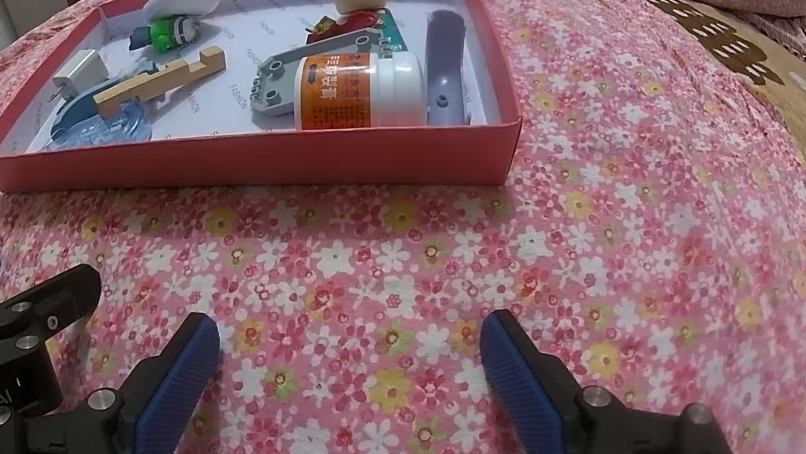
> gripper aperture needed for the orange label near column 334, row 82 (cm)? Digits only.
2.3
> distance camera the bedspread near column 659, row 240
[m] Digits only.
0.120
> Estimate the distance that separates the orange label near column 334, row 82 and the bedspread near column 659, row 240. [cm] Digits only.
13.5
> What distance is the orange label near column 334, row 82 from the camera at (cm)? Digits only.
12.8
